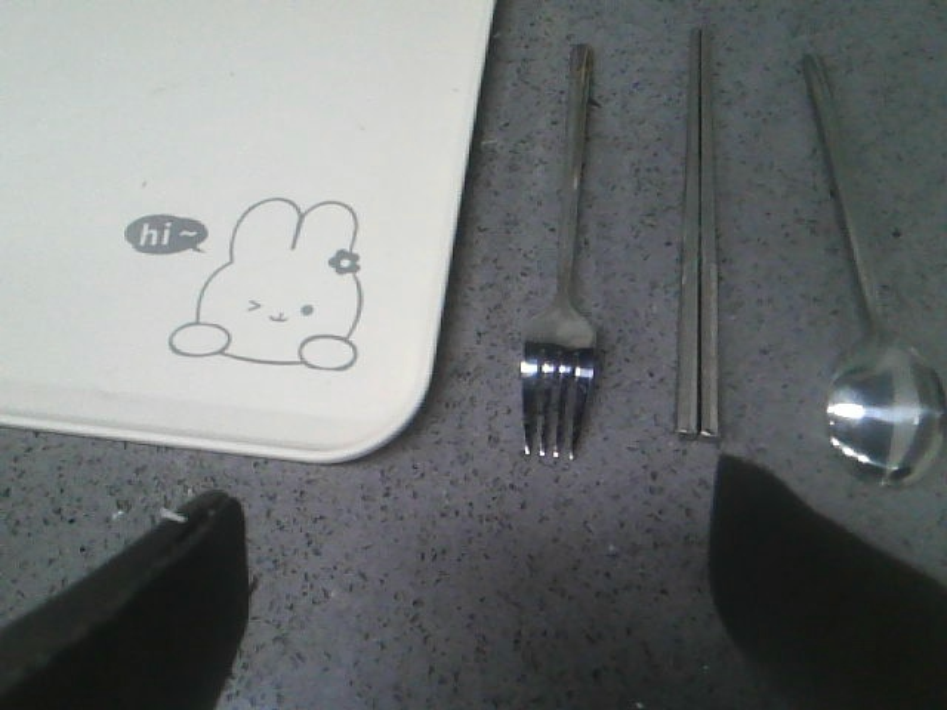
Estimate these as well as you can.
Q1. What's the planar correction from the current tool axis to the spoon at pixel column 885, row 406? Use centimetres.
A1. right by 13.3, down by 3.5

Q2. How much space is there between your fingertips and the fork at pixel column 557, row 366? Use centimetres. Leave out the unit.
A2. 13.9

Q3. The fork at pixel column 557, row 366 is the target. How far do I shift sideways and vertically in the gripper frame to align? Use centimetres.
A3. right by 2.6, down by 2.6

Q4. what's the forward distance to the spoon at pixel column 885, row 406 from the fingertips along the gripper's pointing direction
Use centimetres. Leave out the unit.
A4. 12.1

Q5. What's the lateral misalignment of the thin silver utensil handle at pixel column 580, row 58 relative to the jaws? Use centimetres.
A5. right by 4.4

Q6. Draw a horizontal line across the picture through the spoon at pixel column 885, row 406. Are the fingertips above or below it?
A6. below

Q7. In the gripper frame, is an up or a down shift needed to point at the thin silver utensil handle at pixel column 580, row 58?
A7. up

